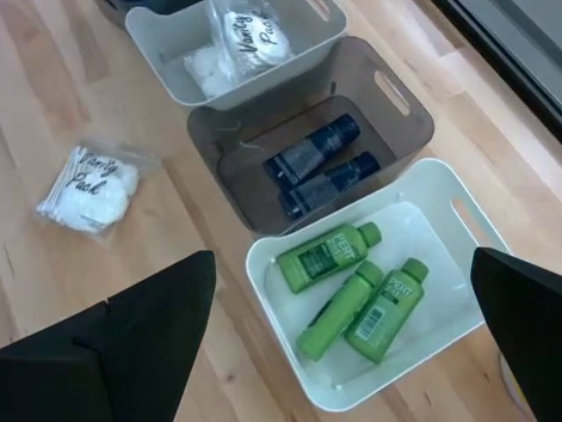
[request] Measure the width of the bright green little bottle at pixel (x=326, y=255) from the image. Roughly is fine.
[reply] 34 millimeters.
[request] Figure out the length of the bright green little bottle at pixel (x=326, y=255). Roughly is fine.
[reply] 99 millimeters.
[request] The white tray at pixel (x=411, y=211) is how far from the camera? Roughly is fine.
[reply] 405 millimeters.
